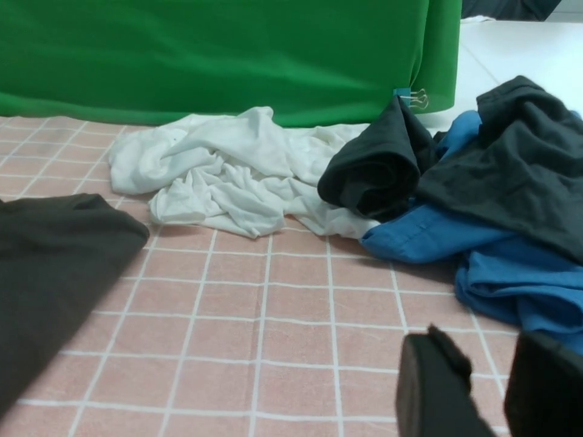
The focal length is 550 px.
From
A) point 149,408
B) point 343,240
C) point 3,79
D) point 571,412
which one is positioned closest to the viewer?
point 571,412

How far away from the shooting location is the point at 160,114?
0.696 m

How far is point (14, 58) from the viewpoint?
0.654 metres

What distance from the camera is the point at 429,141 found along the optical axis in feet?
1.570

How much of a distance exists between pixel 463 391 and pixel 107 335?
0.311 meters

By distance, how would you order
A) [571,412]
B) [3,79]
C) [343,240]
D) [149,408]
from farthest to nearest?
[3,79], [343,240], [149,408], [571,412]

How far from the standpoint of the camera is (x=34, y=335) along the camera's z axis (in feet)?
1.074

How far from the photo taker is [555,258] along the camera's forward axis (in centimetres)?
37.5

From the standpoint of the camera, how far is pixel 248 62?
2.223 ft

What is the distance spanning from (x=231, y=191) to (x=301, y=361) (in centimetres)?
19.6

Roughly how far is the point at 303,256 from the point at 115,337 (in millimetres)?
160

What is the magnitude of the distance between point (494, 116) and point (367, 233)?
14.0 centimetres

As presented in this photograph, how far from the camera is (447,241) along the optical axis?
41.3cm

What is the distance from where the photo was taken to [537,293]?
360 mm

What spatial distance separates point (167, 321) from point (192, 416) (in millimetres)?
82

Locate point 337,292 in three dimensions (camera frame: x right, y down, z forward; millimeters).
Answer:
(34, 55, 405)

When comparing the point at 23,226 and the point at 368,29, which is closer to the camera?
the point at 23,226

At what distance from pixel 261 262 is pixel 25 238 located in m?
0.171

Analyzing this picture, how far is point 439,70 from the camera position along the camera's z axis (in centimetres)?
77.1

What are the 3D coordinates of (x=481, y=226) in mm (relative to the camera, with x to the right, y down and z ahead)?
(137, 6, 405)

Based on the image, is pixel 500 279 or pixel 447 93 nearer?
pixel 500 279

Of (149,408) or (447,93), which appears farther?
(447,93)

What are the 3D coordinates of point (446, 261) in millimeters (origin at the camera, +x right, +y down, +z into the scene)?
(121, 34, 438)
